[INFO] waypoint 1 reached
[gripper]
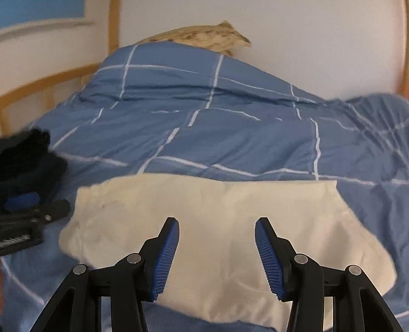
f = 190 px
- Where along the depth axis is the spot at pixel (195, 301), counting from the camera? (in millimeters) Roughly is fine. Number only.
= 145
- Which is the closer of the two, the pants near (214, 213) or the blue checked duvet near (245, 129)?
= pants
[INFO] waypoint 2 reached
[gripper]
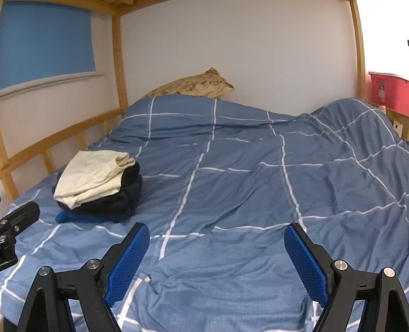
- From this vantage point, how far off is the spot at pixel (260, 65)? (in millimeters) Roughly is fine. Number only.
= 1176
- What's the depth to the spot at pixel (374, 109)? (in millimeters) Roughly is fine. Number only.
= 758
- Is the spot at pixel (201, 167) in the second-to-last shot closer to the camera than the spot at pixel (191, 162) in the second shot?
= Yep
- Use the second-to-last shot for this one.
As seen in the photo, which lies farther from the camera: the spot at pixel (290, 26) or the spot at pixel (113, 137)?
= spot at pixel (290, 26)
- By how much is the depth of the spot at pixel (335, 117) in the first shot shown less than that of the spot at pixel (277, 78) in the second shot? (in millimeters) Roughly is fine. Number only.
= 584
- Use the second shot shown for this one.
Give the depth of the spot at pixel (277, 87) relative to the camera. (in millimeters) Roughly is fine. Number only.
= 1203
